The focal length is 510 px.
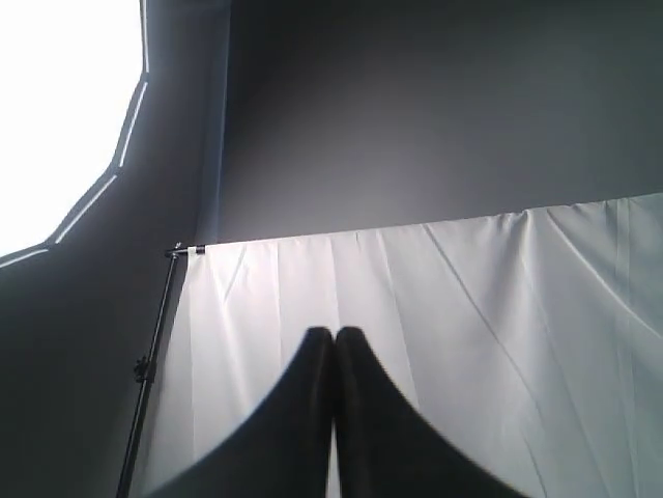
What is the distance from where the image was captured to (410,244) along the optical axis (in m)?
0.854

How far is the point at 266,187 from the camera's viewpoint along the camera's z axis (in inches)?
53.22

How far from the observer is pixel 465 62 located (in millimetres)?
1299

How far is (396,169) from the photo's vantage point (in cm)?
121.9

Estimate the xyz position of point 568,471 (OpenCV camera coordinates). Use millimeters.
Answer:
(292, 301, 632)

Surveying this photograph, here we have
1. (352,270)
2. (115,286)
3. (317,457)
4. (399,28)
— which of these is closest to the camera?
(317,457)

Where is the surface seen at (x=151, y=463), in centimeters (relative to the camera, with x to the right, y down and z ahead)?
(-28.9, 38.4, 83.5)

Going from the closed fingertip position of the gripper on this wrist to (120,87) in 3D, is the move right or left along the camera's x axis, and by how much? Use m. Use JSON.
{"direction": "left", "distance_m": 0.326}

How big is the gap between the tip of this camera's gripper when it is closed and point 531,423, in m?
0.652

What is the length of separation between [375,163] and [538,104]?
0.389 metres

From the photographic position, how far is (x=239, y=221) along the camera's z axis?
1.328 m

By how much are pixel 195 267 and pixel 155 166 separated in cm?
30.8

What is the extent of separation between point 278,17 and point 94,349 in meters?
1.235

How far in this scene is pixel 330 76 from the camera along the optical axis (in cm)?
146.9

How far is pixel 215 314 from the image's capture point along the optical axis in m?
0.937

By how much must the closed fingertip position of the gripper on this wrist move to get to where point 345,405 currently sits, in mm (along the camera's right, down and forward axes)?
(1, -2, -34)

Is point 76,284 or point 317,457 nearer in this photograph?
point 317,457

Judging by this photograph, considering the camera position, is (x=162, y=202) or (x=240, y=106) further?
(x=240, y=106)

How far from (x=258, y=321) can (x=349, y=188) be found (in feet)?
1.550

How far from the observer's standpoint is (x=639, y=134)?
1.035 m

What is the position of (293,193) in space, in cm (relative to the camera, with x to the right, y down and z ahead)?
(-9.4, -8.3, 130.5)

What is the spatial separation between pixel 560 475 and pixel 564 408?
0.081 metres

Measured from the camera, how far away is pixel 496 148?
3.756ft

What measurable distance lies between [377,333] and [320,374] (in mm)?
718

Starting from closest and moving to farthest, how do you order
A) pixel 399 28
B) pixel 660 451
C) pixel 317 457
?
pixel 317 457, pixel 660 451, pixel 399 28

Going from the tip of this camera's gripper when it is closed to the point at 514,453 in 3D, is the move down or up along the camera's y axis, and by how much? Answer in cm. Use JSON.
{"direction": "down", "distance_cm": 26.1}

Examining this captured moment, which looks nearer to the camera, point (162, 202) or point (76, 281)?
point (76, 281)
